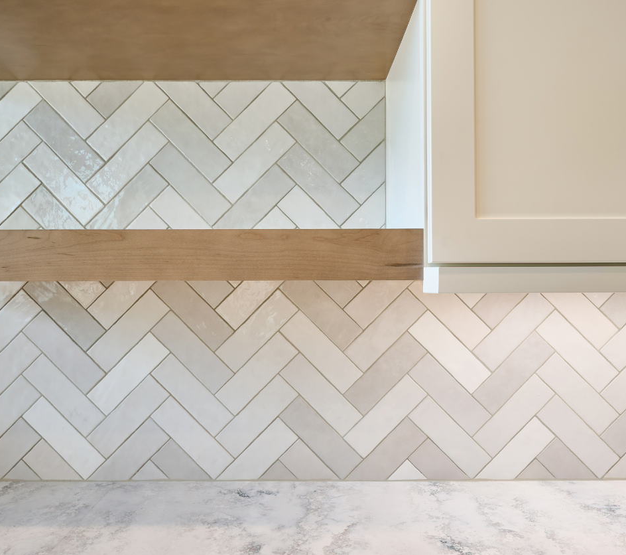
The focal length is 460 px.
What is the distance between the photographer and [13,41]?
90 cm

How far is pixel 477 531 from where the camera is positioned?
878 millimetres

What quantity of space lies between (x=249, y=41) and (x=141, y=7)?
211 mm

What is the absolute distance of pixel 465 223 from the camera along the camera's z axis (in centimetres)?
69

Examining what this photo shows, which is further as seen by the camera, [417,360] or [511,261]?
[417,360]

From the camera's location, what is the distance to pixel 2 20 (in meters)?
0.81

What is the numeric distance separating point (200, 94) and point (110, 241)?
559 millimetres

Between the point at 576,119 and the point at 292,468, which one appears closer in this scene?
the point at 576,119

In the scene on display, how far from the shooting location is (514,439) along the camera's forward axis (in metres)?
1.08

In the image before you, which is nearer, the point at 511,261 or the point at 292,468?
the point at 511,261

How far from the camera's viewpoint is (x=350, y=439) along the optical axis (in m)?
1.08

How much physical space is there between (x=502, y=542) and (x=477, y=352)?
39cm

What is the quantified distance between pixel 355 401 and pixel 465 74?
2.39 feet

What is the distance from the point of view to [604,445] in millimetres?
1089

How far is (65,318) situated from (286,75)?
771 mm

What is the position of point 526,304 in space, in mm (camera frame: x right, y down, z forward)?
(512, 64, 1093)

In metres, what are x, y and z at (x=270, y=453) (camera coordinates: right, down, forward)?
(-0.10, 0.41, 1.07)

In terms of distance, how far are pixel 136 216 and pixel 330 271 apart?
24.0 inches

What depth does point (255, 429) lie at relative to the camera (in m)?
1.07

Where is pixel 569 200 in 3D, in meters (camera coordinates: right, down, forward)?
(0.39, -0.12, 0.69)

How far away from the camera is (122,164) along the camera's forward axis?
3.56 ft
